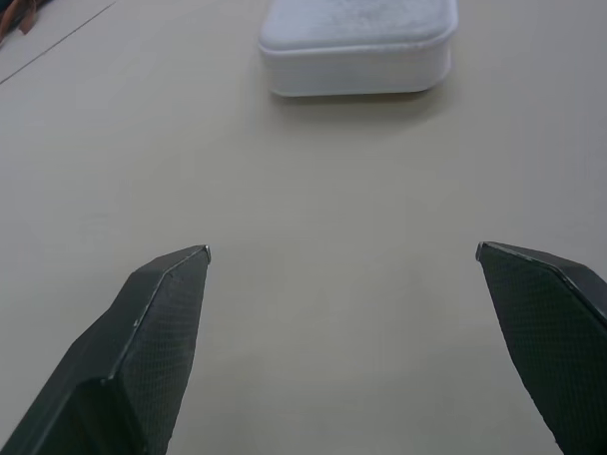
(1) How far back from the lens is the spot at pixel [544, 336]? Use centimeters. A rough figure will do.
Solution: About 7 cm.
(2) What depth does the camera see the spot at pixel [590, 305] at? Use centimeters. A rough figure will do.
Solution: About 6 cm.
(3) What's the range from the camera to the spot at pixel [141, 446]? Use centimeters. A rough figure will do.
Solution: About 6 cm.
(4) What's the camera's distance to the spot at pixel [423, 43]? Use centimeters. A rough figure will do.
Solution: About 14 cm.
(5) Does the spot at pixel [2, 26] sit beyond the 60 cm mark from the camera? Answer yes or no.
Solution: No.
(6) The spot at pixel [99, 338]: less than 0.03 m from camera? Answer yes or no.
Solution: No.
